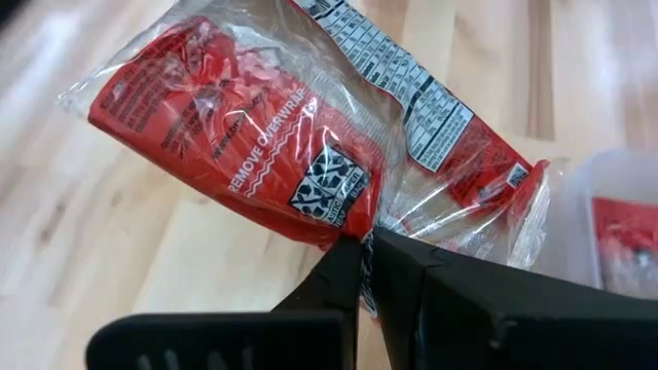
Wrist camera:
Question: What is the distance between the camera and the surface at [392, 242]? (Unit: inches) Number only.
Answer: 3.3

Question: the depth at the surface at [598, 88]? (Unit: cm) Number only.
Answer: 26.7

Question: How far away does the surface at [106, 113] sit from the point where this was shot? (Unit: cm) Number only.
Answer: 10.6

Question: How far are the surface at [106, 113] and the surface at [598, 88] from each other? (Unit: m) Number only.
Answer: 0.336

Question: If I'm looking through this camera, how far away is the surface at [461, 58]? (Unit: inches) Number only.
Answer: 11.2

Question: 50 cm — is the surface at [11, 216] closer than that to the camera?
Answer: yes

